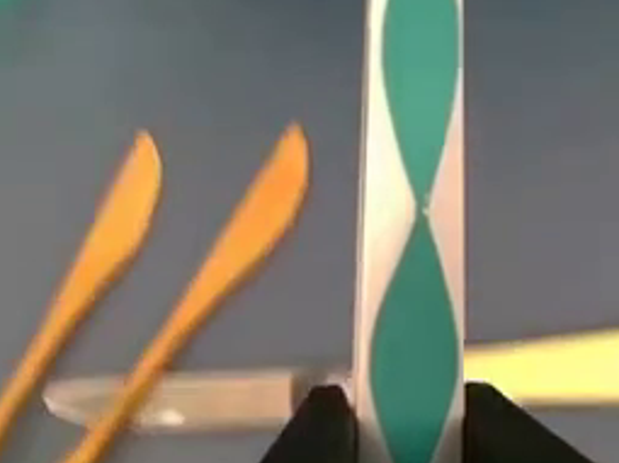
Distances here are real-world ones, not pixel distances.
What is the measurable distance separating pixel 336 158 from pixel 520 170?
5.4 cm

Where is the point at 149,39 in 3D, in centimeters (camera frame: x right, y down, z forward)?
(-5.2, -6.2, 26.5)

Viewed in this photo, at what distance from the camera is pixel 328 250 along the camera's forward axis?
0.24 m

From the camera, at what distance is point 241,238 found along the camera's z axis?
24.3cm

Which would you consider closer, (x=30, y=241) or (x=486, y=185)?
(x=486, y=185)

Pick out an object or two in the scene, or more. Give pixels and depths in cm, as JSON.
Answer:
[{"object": "silver utensil", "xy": [207, 401], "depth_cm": 23.4}]

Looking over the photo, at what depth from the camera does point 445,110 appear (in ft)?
0.29

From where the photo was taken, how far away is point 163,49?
263mm

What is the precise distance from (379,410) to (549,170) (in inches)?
6.13

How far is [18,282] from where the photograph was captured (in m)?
0.26

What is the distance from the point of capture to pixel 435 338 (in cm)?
8.8

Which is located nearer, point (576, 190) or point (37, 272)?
point (576, 190)

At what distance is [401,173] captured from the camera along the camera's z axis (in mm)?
89

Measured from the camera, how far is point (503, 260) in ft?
0.74

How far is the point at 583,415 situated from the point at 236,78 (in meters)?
0.14

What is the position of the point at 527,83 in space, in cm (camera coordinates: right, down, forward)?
(6.4, -4.3, 23.4)

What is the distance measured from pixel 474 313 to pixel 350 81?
80 mm
